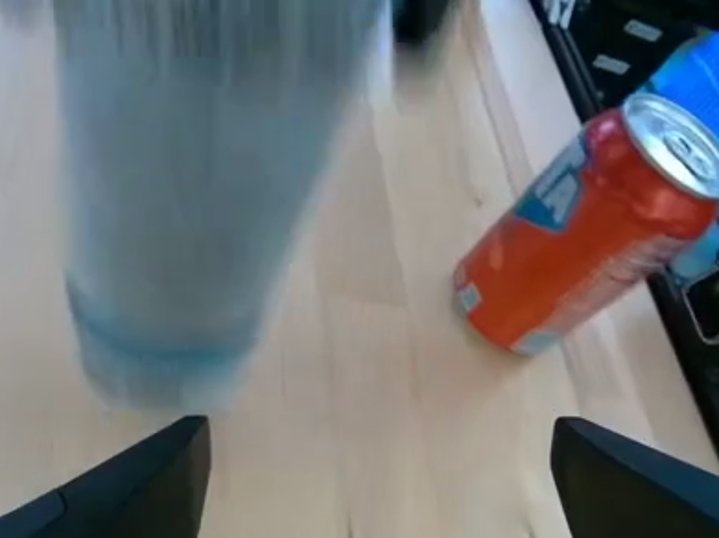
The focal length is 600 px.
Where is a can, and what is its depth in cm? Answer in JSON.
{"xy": [620, 203], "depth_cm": 22.8}
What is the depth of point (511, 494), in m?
0.273
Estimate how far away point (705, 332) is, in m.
0.357
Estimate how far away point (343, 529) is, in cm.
23.7
